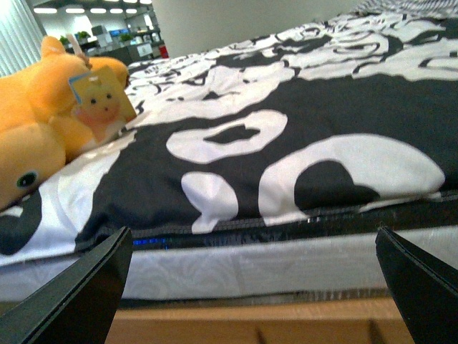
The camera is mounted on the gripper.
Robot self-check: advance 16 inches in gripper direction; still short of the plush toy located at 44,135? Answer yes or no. No.
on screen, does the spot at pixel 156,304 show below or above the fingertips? Below.
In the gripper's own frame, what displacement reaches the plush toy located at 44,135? Left: 7.9 inches, then down: 1.6 inches, then forward: 7.8 inches.
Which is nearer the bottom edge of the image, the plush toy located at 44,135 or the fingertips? The fingertips.
